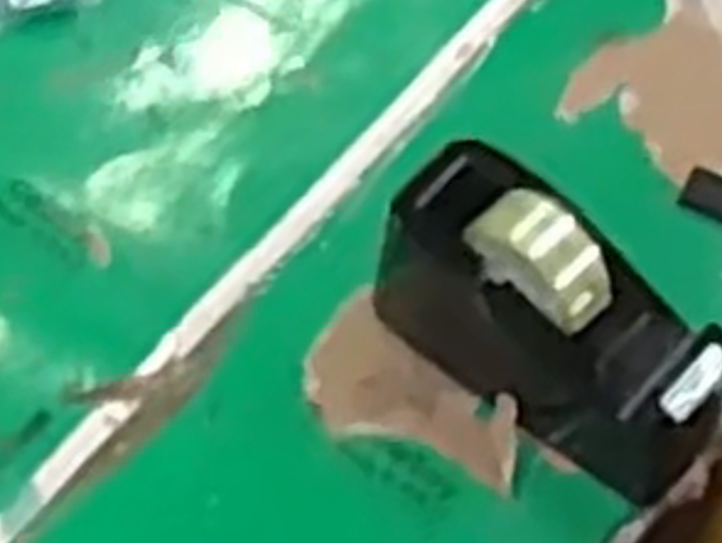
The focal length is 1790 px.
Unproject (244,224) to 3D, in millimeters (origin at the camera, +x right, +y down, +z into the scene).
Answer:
(-40, -16, 612)

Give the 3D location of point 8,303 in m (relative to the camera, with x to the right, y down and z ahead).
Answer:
(-0.118, 0.011, 0.598)

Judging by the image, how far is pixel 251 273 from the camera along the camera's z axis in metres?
0.599

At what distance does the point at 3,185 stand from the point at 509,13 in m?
0.189

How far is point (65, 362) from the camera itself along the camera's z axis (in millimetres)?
588

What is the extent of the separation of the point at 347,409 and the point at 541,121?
0.126 m

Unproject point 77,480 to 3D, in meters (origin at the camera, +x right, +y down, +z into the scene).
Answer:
(-0.090, 0.066, 0.565)

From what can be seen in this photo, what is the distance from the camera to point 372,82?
24.95 inches

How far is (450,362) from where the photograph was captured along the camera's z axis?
1.920ft

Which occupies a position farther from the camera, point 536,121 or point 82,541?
point 536,121

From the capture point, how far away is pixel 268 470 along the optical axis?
0.567 meters

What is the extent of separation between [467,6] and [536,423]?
166mm

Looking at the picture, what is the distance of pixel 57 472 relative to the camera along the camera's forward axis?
56.4cm

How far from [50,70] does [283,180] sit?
3.75 inches

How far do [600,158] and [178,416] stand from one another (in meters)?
0.171

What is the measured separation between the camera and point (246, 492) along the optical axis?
0.564 metres

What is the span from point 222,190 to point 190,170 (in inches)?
0.51

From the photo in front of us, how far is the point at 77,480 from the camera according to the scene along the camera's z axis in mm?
565

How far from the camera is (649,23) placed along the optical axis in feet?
2.119

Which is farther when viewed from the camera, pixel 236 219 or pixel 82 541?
pixel 236 219
